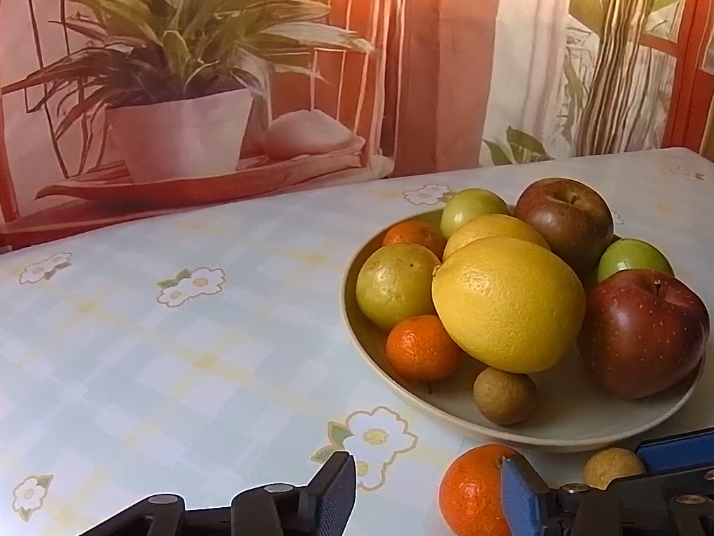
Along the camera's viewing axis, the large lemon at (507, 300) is 0.198 m out.
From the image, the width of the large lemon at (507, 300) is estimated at 0.060 m.
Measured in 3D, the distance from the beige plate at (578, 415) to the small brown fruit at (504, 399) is 0.044 m.
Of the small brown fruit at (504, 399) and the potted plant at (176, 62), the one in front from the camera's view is the small brown fruit.
